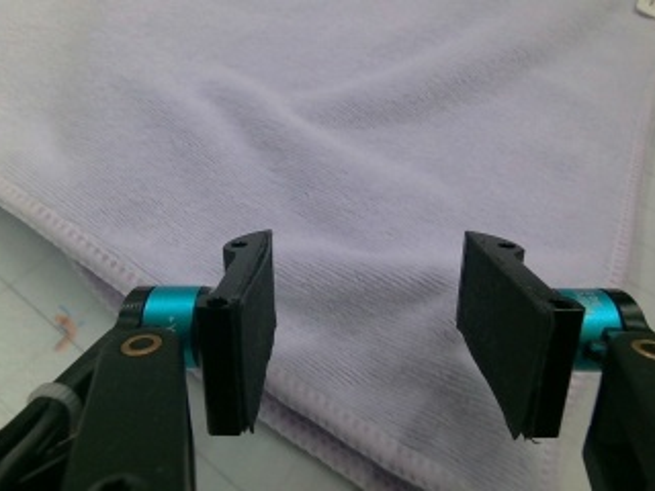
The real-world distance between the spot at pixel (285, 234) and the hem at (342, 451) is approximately 0.07 meters.
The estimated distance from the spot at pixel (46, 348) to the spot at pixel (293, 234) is 0.08 meters.
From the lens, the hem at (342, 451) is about 0.11 meters away.
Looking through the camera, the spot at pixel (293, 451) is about 0.11 meters away.
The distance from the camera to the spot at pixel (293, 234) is 0.15 meters.
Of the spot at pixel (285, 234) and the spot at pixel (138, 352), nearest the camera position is the spot at pixel (138, 352).
